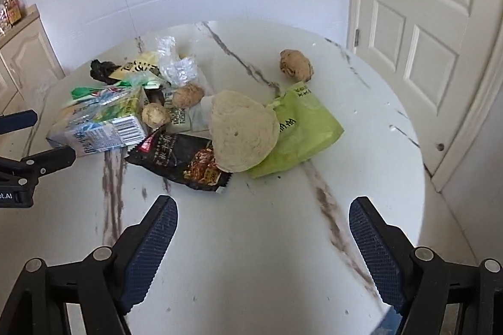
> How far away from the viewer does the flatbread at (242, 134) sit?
190 millimeters
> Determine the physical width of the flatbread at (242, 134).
52 millimeters
